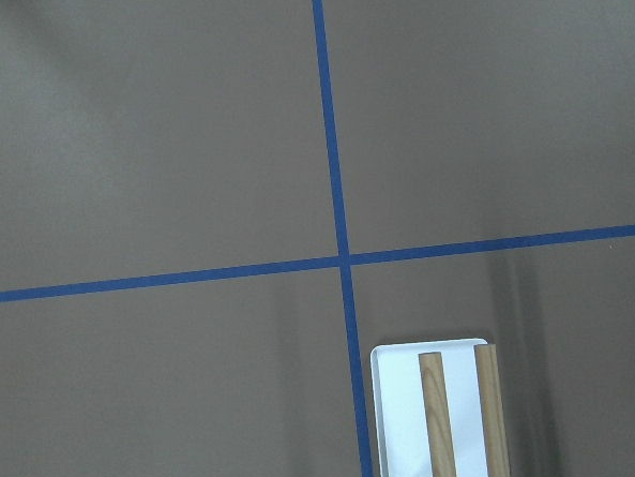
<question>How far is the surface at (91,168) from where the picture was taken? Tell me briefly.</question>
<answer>Roughly 500 millimetres.</answer>
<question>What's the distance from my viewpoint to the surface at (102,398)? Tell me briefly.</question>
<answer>Roughly 463 millimetres from the viewpoint.</answer>
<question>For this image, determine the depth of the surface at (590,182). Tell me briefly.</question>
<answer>Estimated at 463 millimetres.</answer>
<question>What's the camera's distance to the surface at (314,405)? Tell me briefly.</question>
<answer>Depth: 449 millimetres.</answer>
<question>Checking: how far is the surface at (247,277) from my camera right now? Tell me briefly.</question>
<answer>Depth: 472 millimetres.</answer>
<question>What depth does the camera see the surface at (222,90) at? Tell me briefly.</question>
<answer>Somewhere near 503 millimetres.</answer>
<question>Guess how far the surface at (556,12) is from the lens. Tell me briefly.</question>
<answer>492 millimetres.</answer>
